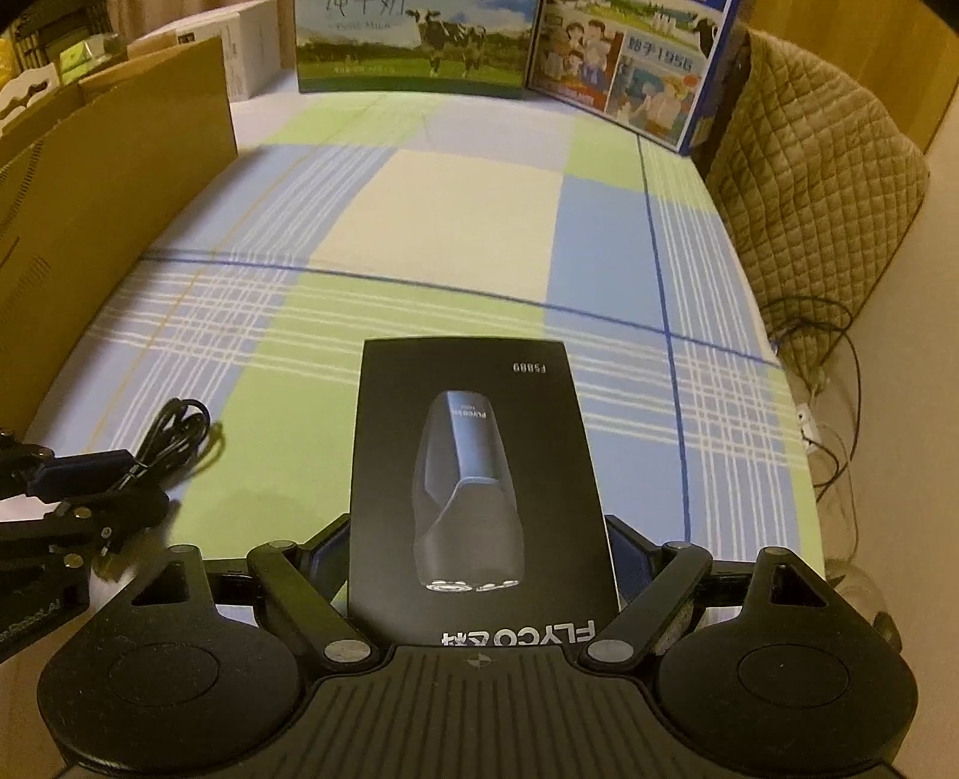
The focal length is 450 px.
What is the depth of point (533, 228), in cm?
28.5
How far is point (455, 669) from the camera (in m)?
0.054
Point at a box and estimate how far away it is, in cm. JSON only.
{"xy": [478, 528], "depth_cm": 11.4}
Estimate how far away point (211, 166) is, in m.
0.291
